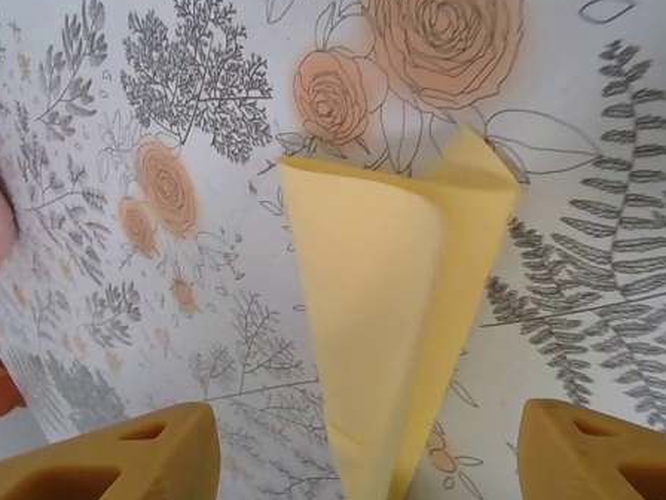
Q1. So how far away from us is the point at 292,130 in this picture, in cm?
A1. 17.3 cm

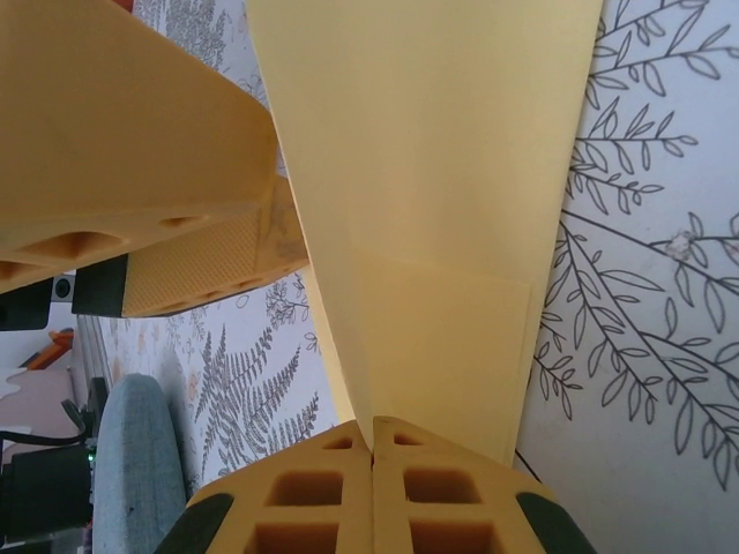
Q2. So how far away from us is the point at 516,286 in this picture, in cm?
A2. 9.0 cm

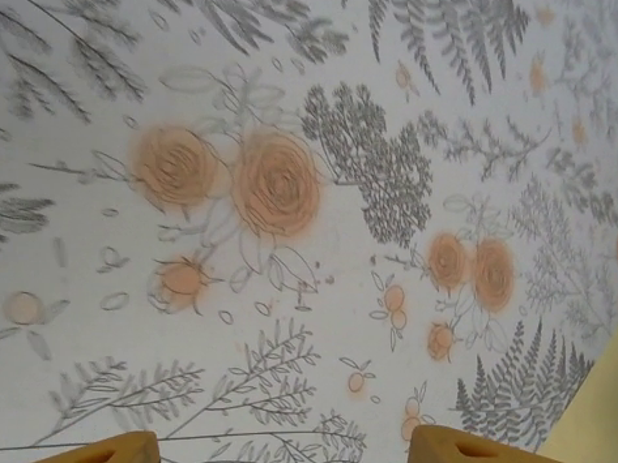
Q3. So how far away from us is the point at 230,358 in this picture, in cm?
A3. 17.8 cm

